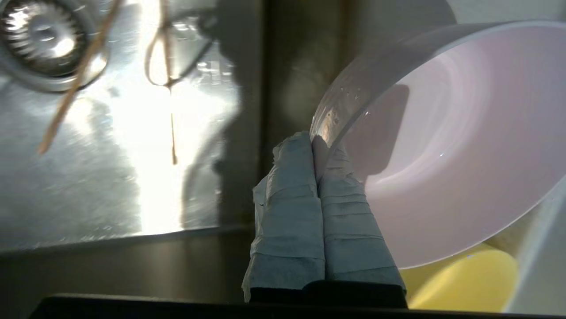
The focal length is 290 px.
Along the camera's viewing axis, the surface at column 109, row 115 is 35.7 centimeters out.
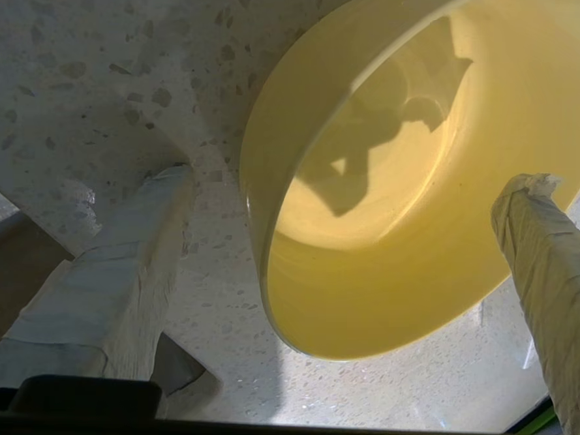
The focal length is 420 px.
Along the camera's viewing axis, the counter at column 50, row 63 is 9.6 centimeters out.
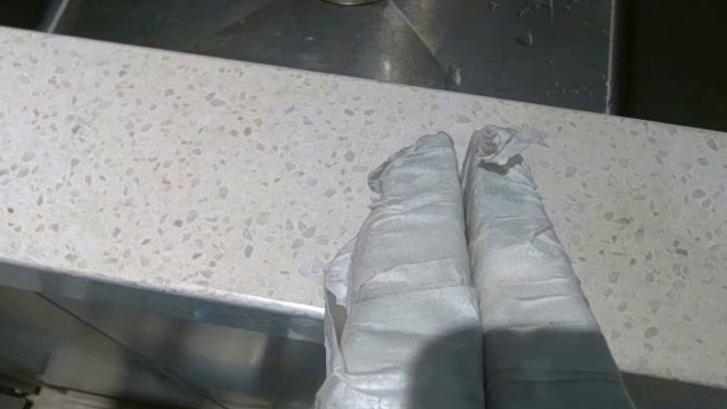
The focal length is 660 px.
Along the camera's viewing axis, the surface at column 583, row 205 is 23.6 centimeters out.
